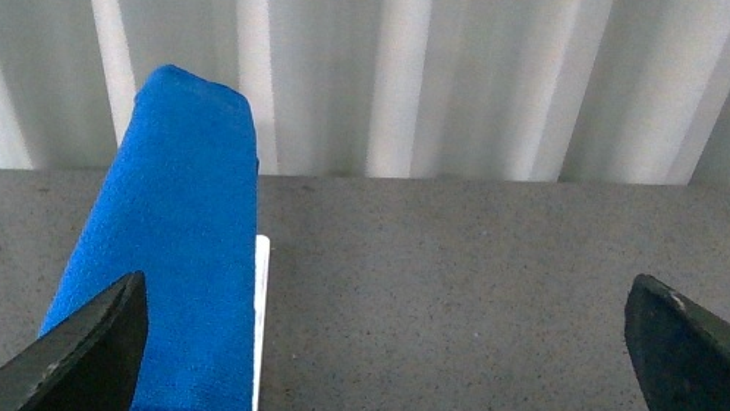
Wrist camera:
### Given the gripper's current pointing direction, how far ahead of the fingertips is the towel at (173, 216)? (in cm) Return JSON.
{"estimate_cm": 19.7}

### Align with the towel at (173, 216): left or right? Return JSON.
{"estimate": "left"}

